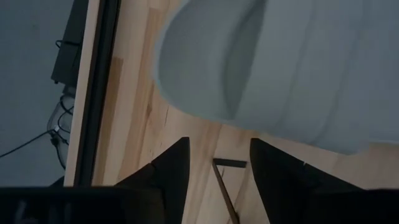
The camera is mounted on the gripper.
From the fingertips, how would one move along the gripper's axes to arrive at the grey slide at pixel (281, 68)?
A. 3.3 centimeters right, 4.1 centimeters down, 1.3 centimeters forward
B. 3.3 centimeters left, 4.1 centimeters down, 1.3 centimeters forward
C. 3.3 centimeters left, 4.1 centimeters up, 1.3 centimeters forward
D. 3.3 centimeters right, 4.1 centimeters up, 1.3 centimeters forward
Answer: D. 3.3 centimeters right, 4.1 centimeters up, 1.3 centimeters forward
